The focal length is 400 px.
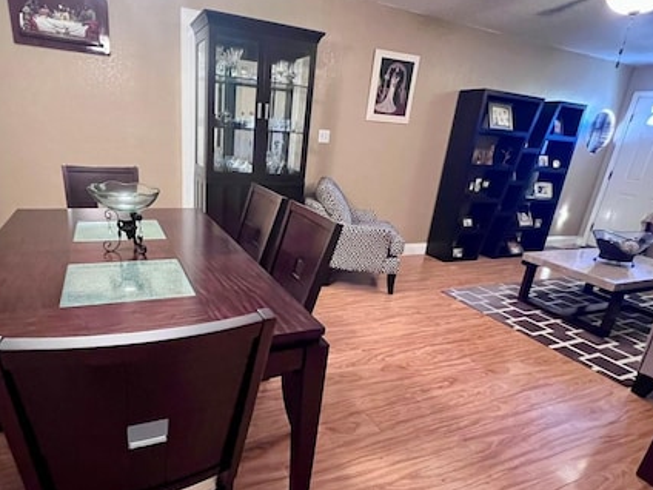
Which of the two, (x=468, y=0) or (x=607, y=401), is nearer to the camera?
(x=607, y=401)

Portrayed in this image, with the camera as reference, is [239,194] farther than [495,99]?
No

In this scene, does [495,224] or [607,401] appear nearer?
[607,401]

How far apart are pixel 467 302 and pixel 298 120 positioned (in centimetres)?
205

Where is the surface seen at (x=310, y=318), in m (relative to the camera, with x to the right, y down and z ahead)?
(-0.05, 0.20, 1.07)

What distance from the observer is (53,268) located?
3.92ft

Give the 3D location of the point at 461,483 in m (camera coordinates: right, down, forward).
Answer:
(0.51, 0.94, 1.55)

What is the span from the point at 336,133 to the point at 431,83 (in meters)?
1.16

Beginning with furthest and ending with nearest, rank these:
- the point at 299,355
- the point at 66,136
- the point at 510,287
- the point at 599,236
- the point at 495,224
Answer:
the point at 495,224
the point at 510,287
the point at 599,236
the point at 66,136
the point at 299,355

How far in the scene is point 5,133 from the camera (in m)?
2.53

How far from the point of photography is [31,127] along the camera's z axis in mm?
2591

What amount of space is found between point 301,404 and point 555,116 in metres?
4.85

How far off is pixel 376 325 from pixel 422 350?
1.23ft

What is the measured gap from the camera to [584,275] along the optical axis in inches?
119

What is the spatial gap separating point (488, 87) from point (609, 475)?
13.1ft

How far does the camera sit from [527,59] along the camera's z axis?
4786 mm

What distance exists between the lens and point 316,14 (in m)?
3.46

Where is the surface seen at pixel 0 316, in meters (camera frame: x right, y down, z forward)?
(-0.80, 0.18, 0.88)

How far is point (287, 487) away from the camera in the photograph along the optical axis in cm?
140

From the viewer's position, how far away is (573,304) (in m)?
3.58

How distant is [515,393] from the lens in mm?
2208

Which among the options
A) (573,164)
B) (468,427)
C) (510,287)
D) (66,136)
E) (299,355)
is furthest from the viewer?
(573,164)

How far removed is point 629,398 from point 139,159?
3.50 metres
